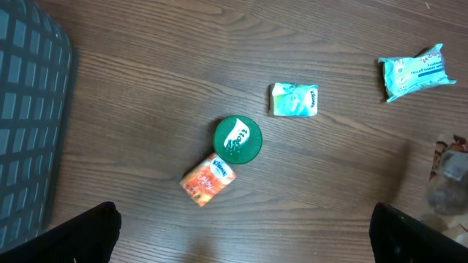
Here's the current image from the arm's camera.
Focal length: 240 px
Prompt: In the direction the gripper is pointing, how far off is the teal packet at (413, 74)? I need it in cm.
Response: About 32.3 cm

Prompt: The green-lidded can at (238, 139): how far in front of the fingers, along the direction the hand points? I need it in cm.
Response: About 20.1 cm

Prompt: Q: how far are the fingertips from the white label at (220, 168)? I need it in cm.
Response: About 27.3 cm

Prompt: Determine whether the teal packet at (413, 74) is positioned to the right of the gripper in the frame.
Response: Yep

